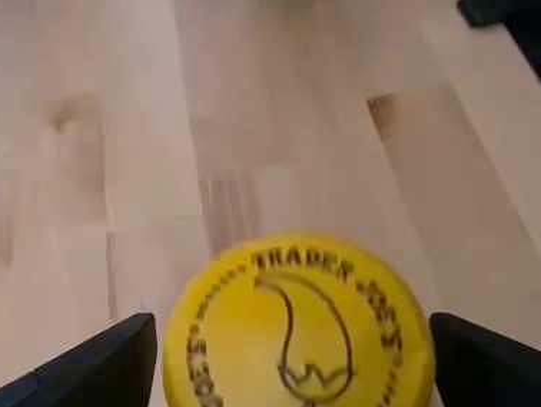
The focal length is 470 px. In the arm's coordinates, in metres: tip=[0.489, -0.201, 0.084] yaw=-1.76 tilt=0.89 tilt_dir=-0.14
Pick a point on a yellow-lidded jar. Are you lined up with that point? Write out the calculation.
Yellow-lidded jar: at (296, 366)
Where the gripper would land, going straight down: (289, 340)
Error right in the image ≈ 0.001 m
Error up in the image ≈ -0.015 m
Image right, in the arm's axes = (cos(yaw), sin(yaw)) = (cos(-1.76), sin(-1.76)) = (-0.188, -0.982)
Image up, in the arm's axes = (-sin(yaw), cos(yaw)) = (0.982, -0.188)
Move = error right × image right + error up × image up = 0.001 × (-0.188, -0.982) + (-0.015) × (0.982, -0.188) = (-0.015, 0.002) m
Target = tip + move = (0.489, -0.201) + (-0.015, 0.002) = (0.474, -0.199) m
Distance to move = √((-0.015)² + 0.002²) = 0.015 m
Lined up (within 0.02 m)? 0.015 < 0.02, so yes
